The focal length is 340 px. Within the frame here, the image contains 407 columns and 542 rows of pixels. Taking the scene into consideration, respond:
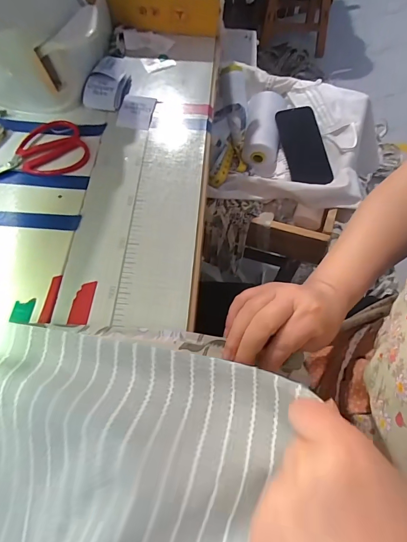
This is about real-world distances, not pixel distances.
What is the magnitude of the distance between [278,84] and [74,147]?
0.54 metres

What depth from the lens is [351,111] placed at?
65.2 centimetres

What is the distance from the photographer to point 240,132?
0.69m

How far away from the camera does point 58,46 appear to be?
31.0cm

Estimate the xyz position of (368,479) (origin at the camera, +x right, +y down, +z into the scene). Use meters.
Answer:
(0.075, 0.094, 0.152)

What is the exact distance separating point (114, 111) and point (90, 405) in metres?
0.32

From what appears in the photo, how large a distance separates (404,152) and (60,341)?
4.870 feet

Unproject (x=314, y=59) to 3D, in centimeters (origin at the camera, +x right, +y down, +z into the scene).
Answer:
(54.9, -105.3, 156.2)

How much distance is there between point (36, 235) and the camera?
33.9 centimetres

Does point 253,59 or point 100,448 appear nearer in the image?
point 100,448

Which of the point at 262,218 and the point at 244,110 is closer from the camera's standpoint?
the point at 262,218

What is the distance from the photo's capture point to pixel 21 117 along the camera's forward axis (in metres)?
0.40

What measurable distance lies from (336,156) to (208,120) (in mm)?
348

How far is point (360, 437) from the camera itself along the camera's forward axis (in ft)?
0.56

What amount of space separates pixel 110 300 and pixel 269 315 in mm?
141

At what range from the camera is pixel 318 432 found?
17.4 cm

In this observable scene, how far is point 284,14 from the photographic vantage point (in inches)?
67.29

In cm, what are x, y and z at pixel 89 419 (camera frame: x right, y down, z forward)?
(-7.6, 9.9, 24.1)

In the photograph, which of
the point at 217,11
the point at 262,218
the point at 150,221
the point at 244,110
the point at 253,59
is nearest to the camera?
the point at 150,221

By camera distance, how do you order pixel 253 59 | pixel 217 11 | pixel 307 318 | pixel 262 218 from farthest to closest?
pixel 253 59, pixel 262 218, pixel 217 11, pixel 307 318

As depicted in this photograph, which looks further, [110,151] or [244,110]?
[244,110]

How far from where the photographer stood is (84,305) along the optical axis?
12.13 inches

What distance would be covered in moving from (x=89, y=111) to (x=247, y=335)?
31.7 centimetres
